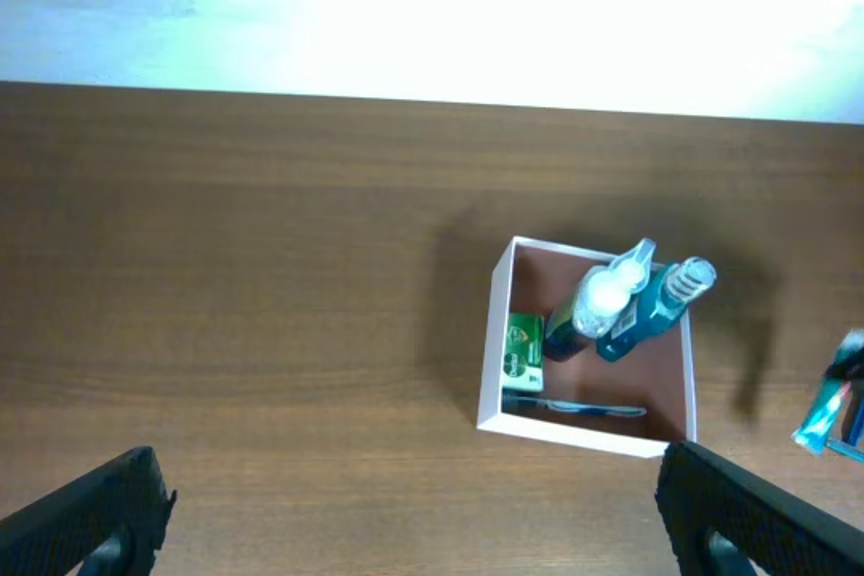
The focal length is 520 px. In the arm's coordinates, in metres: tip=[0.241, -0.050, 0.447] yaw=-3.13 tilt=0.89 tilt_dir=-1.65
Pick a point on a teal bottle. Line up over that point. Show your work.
Teal bottle: at (682, 280)
Spot straight below the gripper: (364, 516)
Gap right in the picture ≈ 0.270 m
Gap up in the picture ≈ 0.192 m
Picture right, in the arm's axes = (cos(yaw), sin(yaw)) = (cos(-3.13), sin(-3.13)) = (-1.000, -0.012)
Picture up, in the arm's axes = (-sin(yaw), cos(yaw)) = (0.012, -1.000)
Move = gap right × picture right + gap up × picture up = 0.270 × (-1.000, -0.012) + 0.192 × (0.012, -1.000) = (-0.268, -0.195) m
New position = tip + move = (0.241, -0.050) + (-0.268, -0.195) = (-0.027, -0.245) m
Length of the move = √((-0.268)² + (-0.195)²) = 0.331 m
Lined up before the move (within 0.02 m)? 0.331 ≥ 0.02, so no
